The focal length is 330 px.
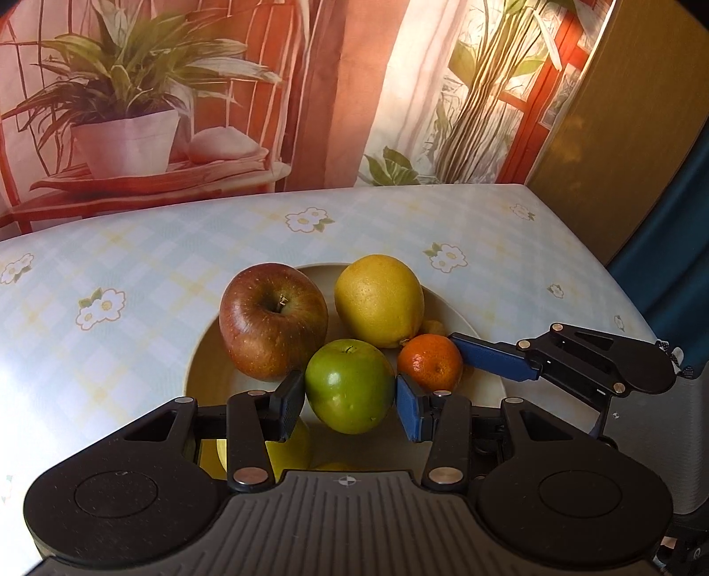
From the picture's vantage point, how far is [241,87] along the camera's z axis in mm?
302

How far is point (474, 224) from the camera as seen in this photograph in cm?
35.8

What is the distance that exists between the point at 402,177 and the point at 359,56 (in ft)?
0.738

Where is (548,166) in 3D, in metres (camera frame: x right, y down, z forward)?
(0.415, -0.274, 0.557)

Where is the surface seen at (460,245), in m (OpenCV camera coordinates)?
(0.115, -0.055, 0.325)

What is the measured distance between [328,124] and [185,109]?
0.186 metres

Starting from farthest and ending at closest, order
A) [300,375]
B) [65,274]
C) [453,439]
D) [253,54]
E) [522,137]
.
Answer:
[522,137]
[253,54]
[65,274]
[300,375]
[453,439]

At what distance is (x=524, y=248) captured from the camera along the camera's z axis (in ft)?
1.156

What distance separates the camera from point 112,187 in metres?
0.325

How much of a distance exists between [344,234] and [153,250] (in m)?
0.171

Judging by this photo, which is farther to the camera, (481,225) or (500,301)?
(481,225)

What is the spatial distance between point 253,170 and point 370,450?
361mm

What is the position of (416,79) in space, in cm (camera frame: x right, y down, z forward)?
(9.3, -29.8, 37.2)

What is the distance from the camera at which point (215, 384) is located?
17.4cm

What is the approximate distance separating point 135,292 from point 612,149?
2.638 ft

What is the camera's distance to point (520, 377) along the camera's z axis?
164 mm

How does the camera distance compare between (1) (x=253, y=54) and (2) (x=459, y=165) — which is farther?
(2) (x=459, y=165)

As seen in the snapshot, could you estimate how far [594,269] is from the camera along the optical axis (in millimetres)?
369

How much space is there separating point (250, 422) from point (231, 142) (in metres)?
0.369

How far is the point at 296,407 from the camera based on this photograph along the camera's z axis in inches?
4.83

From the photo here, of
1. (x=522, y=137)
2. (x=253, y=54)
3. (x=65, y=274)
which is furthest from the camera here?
(x=522, y=137)

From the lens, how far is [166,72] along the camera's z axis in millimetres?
249
